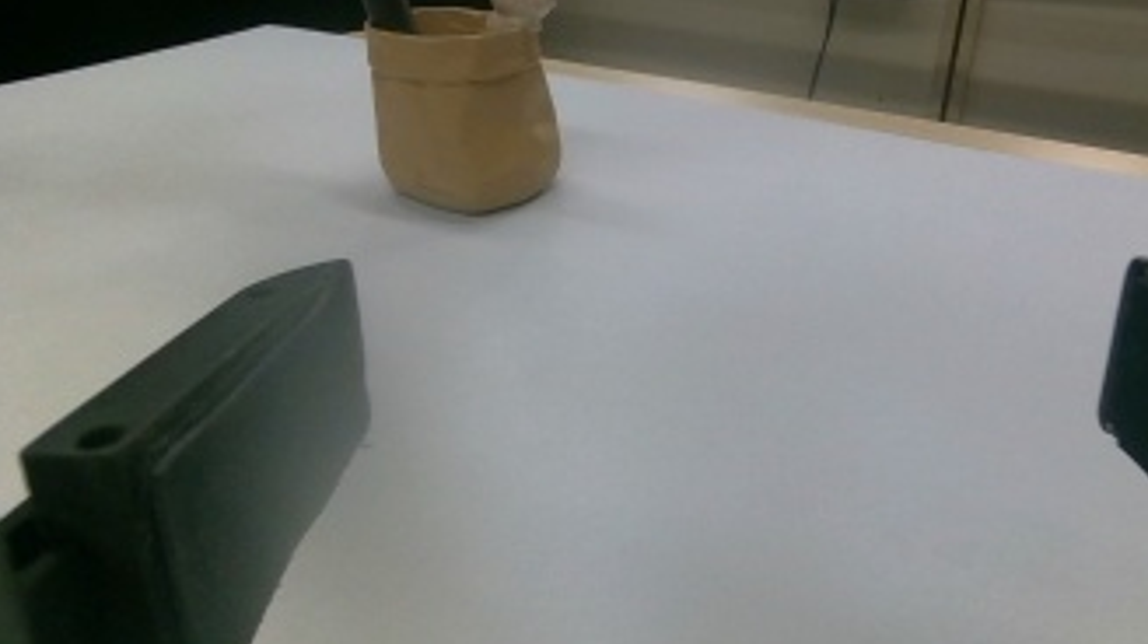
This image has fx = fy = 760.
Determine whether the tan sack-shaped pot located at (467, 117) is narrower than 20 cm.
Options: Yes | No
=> Yes
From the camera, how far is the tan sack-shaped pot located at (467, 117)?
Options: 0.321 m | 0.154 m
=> 0.321 m
